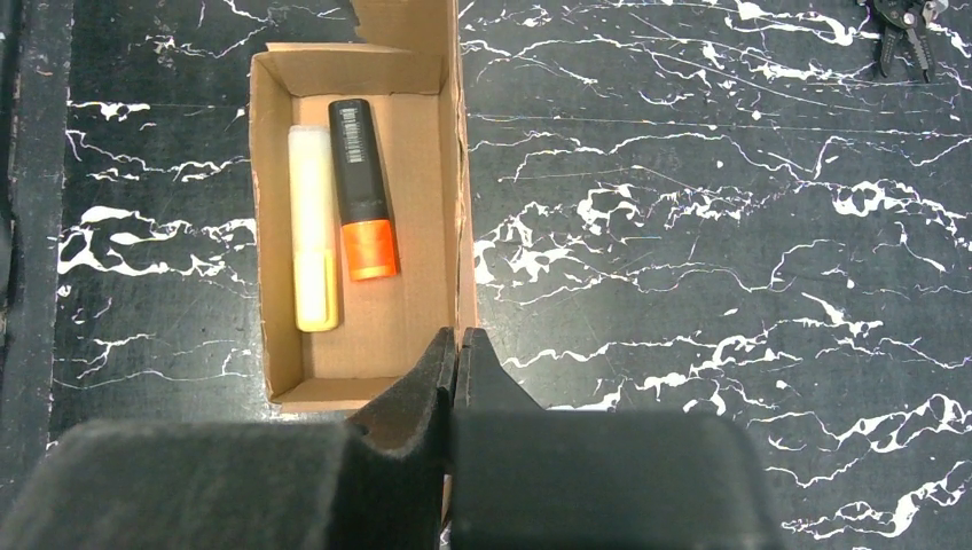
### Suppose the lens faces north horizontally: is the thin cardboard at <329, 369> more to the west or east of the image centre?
west

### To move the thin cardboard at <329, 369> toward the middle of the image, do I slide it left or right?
right

